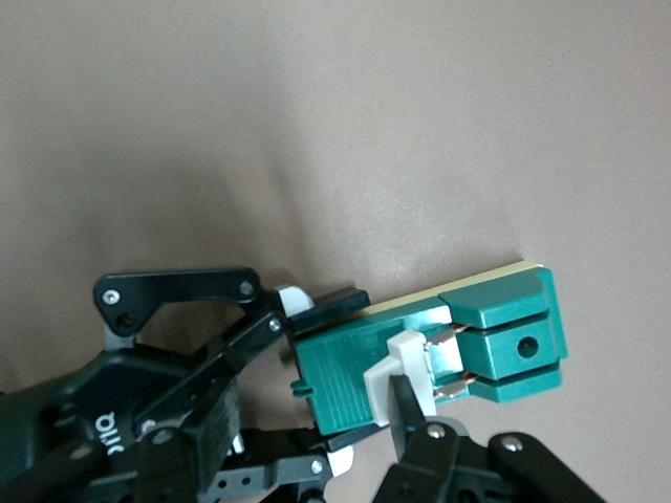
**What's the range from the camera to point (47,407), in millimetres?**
140 millimetres.

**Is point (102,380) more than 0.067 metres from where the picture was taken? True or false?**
True.

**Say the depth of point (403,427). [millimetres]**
122 millimetres.

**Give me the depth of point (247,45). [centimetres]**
18.6 centimetres.

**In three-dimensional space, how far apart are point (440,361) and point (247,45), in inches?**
6.6 inches.

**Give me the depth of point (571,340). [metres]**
0.210 metres.

